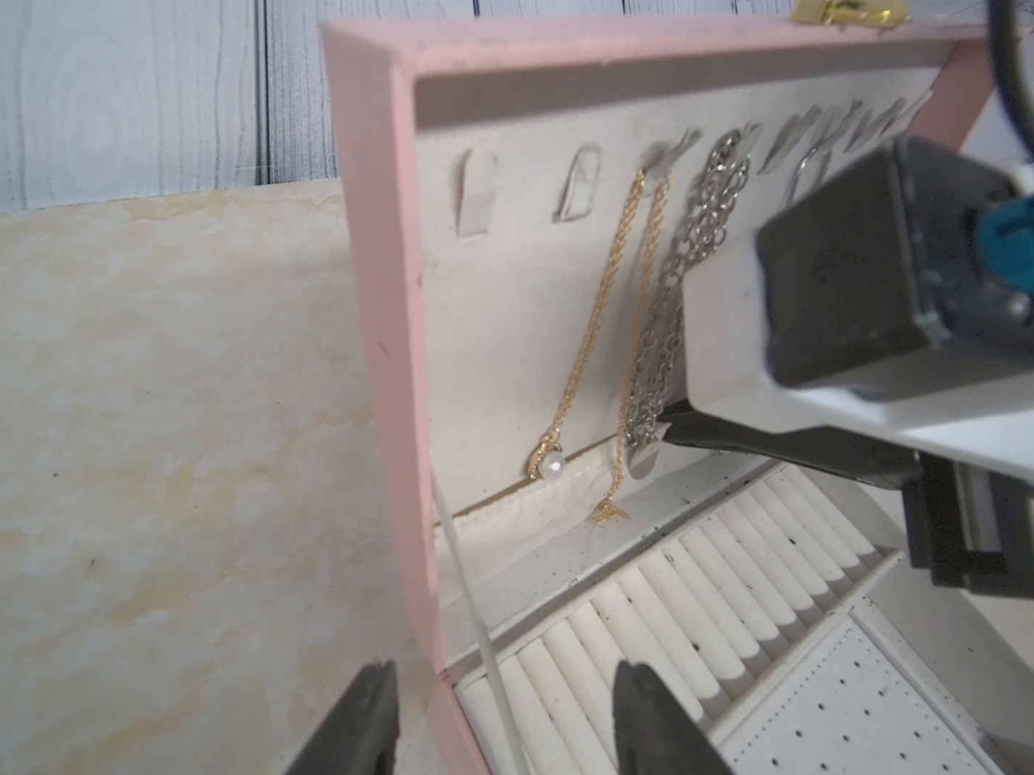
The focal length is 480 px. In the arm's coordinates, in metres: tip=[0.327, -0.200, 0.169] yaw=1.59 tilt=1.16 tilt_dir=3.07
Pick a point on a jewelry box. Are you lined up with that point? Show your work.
Jewelry box: at (501, 125)
Spot straight below the gripper: (419, 755)
Error right in the image ≈ -0.012 m, ignoring height (the point only appears right of the landing spot because of the viewpoint)
Error up in the image ≈ 0.071 m
Image right, in the arm's axes = (cos(yaw), sin(yaw)) = (cos(1.59), sin(1.59)) = (-0.019, 1.000)
Image up, in the arm's axes = (-sin(yaw), cos(yaw)) = (-1.000, -0.019)
Move = error right × image right + error up × image up = -0.012 × (-0.019, 1.000) + 0.071 × (-1.000, -0.019) = (-0.071, -0.013) m
Goal = tip + move = (0.327, -0.200) + (-0.071, -0.013) = (0.256, -0.213) m
Distance to move = √((-0.071)² + (-0.013)²) = 0.072 m
Lined up (within 0.02 m)? 0.072 ≥ 0.02, so no
